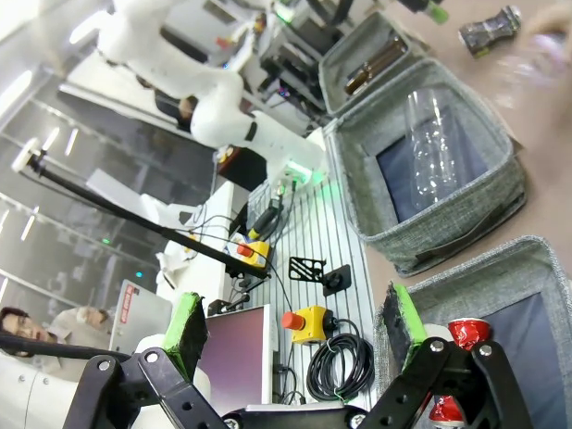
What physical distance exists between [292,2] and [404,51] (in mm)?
2123

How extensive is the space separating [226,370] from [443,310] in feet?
2.054

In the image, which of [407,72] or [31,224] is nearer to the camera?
[407,72]

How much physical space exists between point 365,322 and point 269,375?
263 mm

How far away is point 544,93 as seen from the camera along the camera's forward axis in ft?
1.215

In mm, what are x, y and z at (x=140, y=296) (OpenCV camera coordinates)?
(-495, 275, 1051)

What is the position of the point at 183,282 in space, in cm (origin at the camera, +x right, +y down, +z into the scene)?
(-39.6, 26.1, 124.9)

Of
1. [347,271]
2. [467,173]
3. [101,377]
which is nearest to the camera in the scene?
[101,377]

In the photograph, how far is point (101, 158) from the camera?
10.494 feet

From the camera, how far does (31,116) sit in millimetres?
2704

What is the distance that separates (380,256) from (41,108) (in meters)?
3.761

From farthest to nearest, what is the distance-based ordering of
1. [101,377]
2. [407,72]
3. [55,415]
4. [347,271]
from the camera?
[347,271], [407,72], [55,415], [101,377]

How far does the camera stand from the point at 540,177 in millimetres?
346

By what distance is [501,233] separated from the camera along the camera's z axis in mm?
368

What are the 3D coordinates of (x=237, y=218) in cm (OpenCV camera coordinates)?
(-17.6, 1.3, 121.7)

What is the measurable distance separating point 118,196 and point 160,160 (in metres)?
2.814

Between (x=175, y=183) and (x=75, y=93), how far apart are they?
160.5 cm

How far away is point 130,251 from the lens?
3.138 metres

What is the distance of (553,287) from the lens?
0.899 ft

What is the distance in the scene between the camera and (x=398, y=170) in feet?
1.829

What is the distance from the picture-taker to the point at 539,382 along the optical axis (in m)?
0.248

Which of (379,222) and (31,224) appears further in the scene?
(31,224)

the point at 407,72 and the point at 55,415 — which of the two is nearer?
the point at 55,415
